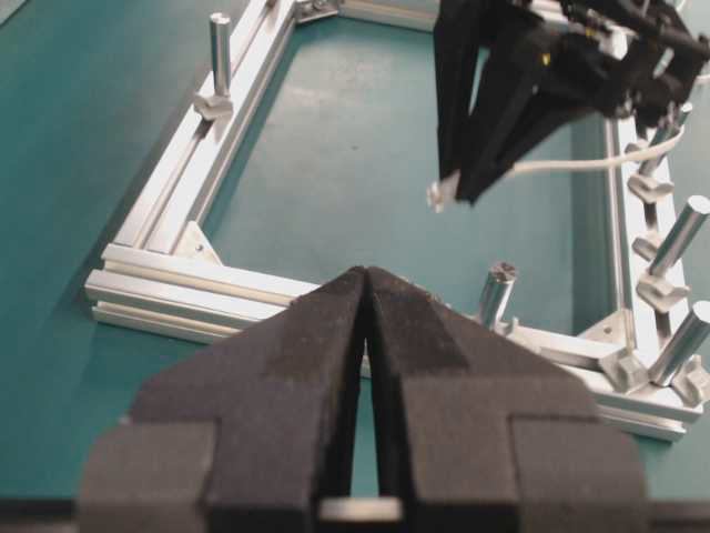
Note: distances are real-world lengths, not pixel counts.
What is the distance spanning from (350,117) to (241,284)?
0.191 metres

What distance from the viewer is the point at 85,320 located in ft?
1.203

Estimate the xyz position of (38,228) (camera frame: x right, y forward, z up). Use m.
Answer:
(-0.175, 0.406, 0.020)

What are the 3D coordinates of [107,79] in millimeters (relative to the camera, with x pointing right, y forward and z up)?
(-169, 506, 131)

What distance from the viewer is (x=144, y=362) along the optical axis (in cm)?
35.2

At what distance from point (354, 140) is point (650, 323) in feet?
0.735

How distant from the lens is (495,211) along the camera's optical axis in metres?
0.446

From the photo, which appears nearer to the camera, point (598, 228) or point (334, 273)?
point (334, 273)

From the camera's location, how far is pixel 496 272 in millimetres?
309

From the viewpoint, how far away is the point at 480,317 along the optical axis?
0.333m

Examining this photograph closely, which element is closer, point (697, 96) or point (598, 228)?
point (598, 228)

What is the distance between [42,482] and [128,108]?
0.883ft

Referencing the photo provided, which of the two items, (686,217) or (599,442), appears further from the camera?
(686,217)

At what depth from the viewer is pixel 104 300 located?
35.5cm

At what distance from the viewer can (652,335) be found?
355mm

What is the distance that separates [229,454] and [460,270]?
1.150ft

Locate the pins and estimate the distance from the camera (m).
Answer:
(649, 187), 0.421 m

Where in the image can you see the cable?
[566,167]

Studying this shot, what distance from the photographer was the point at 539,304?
39.8cm
